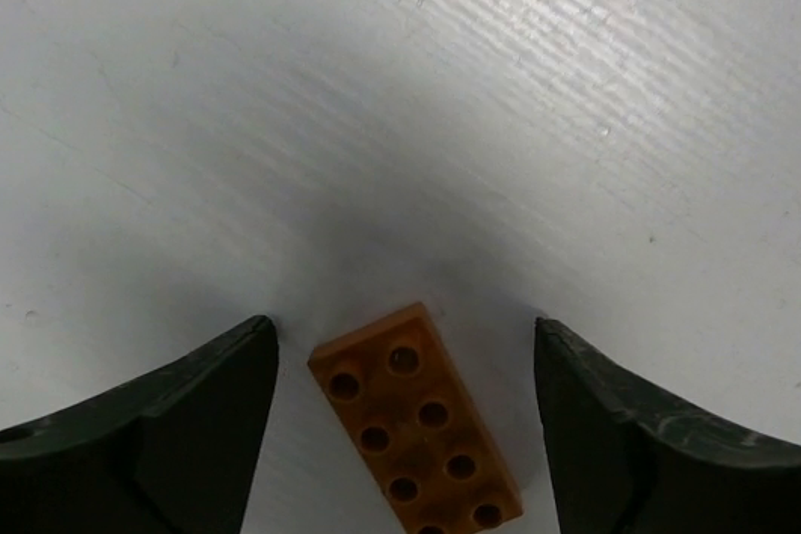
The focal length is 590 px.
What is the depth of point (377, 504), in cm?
16.7
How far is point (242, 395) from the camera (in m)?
0.124
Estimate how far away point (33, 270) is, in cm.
15.0
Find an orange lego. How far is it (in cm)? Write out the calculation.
Pixel: (417, 426)
Edges: (363, 460), (472, 403)
Apparent size = √((472 - 363)² + (460 - 403)²) = 123 px
True size ≈ 3.2 cm
Distance = focal length × true size / apparent size = 590 × 3.2 / 123 = 15.3 cm
